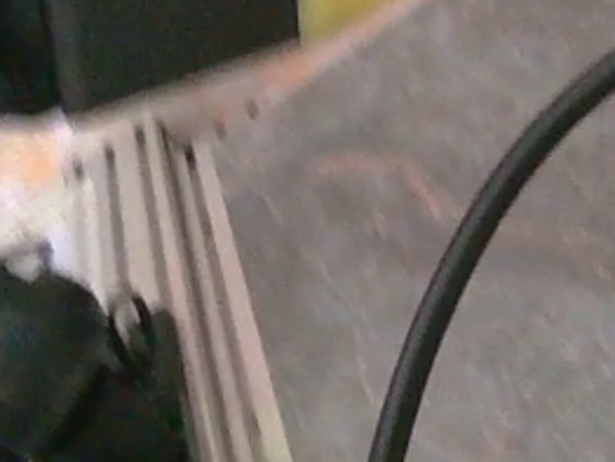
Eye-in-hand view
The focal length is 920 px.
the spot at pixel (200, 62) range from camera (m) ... 0.121
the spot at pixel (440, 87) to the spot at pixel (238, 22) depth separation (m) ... 0.454
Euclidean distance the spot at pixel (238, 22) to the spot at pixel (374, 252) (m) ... 0.403
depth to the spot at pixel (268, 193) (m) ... 0.602
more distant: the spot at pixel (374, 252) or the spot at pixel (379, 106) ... spot at pixel (379, 106)
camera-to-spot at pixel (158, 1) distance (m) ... 0.117
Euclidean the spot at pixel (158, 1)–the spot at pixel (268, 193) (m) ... 0.485
